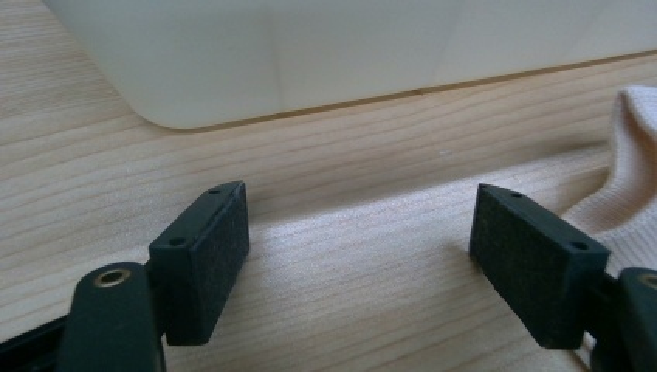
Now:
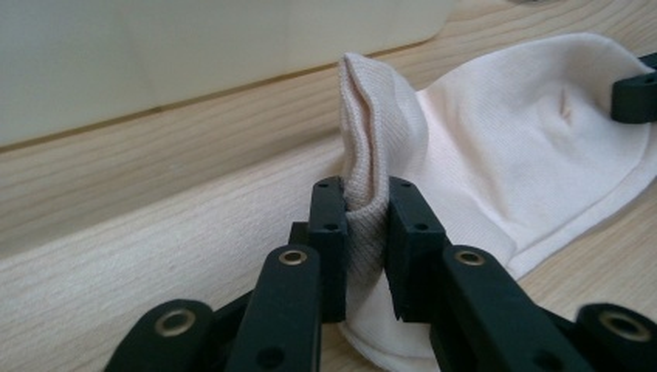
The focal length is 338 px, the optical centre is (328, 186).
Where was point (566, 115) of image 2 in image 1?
out of view
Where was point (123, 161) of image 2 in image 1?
[393, 140]
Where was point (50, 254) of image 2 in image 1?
[339, 224]
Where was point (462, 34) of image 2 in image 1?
out of view
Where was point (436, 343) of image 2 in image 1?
on the gripper
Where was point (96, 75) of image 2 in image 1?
[406, 47]
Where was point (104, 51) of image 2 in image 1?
[429, 23]
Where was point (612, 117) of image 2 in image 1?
out of view
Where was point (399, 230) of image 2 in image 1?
on the gripper
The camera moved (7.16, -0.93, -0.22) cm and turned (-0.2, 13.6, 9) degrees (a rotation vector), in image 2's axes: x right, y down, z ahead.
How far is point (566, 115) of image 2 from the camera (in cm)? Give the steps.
In image 1: out of view, so can't triangulate
Estimated depth ~ 15.7 cm
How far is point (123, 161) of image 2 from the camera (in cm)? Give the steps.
In image 1: (393, 140)
Lens distortion: small
With the camera's turn undone = (393, 140) rotated by (0.2, -13.6, -9) degrees = (304, 136)
Disparity in x = 304 - 123 = 181 px
Pixels from centre = 304 - 328 = -24 px
Depth = (focal length * move right - pixels from centre * move ahead) / disparity = (338 * 7.16 - (-24) * (-0.22)) / 181 = (2420.08 - 5.28) / 181 = 2414.8 / 181 = 13.3 cm
